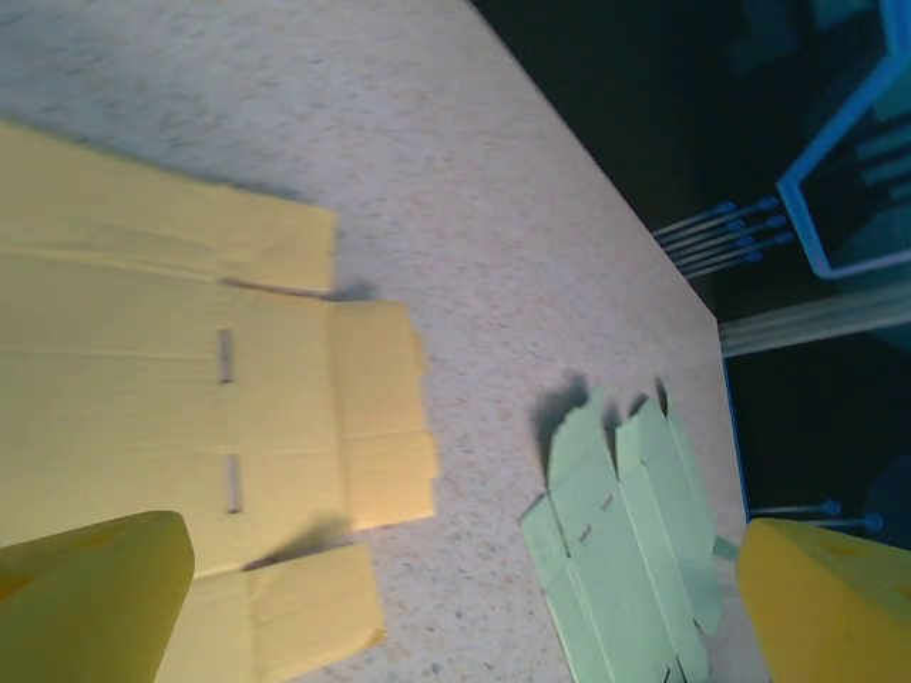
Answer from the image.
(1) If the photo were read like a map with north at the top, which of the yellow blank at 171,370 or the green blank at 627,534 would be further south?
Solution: The green blank
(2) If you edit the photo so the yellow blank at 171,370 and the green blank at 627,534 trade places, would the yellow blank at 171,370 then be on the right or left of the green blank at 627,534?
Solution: Right
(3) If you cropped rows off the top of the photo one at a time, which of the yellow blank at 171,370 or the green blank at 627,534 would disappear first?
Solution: The yellow blank
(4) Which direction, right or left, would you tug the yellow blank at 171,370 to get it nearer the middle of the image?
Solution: Right
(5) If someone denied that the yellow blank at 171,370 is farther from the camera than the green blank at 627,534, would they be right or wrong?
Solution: Right
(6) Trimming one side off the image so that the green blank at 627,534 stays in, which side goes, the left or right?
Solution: Left
